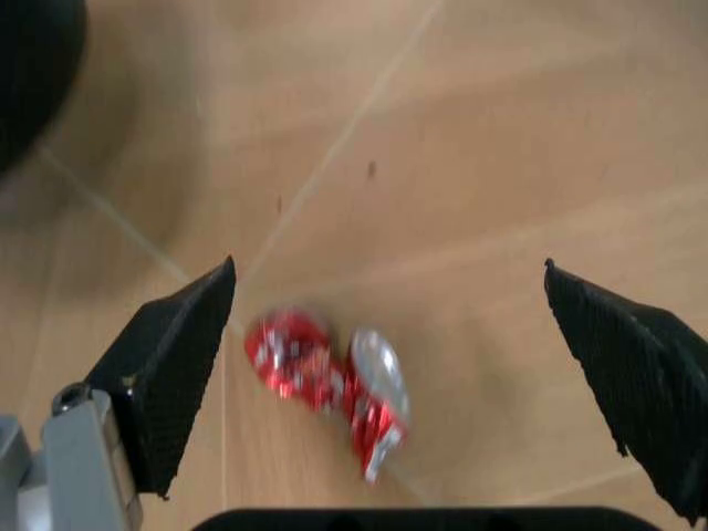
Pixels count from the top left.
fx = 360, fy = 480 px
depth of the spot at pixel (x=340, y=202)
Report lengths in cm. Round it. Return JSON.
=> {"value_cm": 32}
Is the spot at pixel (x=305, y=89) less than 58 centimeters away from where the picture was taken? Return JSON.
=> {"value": true}
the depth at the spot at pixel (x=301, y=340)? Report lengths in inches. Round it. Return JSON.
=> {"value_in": 9}
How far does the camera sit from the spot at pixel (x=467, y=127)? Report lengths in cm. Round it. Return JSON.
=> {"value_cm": 34}
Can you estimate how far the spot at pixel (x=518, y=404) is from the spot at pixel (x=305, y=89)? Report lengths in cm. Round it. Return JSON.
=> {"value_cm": 31}
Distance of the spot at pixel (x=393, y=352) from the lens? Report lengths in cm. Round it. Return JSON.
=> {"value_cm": 26}
